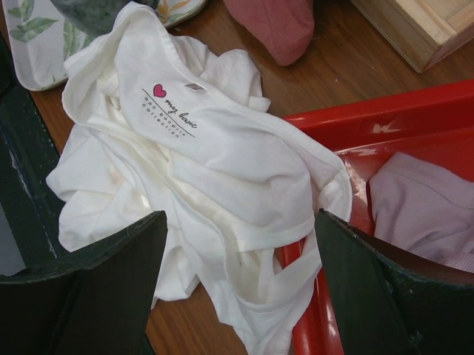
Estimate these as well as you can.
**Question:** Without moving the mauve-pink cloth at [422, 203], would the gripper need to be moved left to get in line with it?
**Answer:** no

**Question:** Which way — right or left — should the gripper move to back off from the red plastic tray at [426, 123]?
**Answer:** left

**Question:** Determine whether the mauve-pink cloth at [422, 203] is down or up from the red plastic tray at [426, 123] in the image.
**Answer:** down

